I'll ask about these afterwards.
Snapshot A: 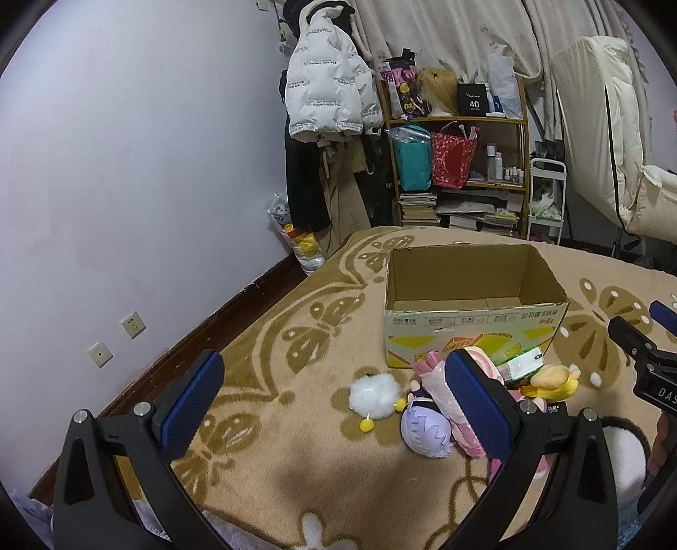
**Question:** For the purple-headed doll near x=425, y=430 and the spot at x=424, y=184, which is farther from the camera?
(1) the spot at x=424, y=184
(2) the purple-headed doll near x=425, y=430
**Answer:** 1

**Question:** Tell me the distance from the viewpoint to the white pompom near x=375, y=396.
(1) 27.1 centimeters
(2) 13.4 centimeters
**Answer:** 1

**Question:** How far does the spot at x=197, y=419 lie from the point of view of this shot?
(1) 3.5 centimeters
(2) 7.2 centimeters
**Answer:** 2

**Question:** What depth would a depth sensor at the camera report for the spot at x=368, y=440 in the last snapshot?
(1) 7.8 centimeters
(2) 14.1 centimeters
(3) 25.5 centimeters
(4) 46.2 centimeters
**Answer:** 3

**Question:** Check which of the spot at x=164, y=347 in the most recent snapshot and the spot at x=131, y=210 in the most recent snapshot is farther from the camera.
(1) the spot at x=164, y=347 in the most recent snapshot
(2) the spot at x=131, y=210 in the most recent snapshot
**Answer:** 1

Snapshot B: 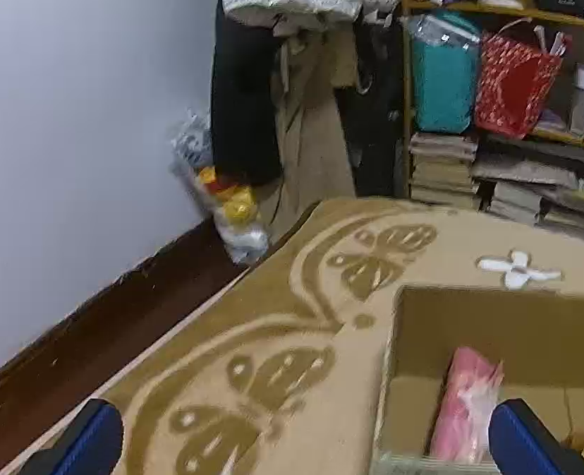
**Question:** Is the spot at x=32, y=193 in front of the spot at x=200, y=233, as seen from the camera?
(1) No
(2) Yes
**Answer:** 2

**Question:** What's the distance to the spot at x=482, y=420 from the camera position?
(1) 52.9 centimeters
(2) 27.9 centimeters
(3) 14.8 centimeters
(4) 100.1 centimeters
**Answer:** 2

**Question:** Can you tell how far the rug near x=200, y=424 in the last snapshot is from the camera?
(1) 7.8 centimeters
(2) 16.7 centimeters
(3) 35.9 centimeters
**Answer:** 3

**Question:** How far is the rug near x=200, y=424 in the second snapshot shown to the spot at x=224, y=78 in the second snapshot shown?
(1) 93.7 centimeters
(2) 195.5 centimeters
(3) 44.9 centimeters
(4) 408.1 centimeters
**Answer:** 1

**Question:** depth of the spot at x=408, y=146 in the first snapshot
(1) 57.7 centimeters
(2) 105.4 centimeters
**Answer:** 2

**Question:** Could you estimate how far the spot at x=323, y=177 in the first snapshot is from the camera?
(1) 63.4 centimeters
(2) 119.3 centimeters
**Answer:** 2

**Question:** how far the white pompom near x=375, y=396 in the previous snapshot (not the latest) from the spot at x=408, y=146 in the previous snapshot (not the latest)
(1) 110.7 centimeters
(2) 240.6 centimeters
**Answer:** 1

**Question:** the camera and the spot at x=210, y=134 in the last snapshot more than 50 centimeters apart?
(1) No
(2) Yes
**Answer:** 2

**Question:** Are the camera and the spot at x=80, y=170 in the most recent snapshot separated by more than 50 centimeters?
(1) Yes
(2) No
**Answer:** 1

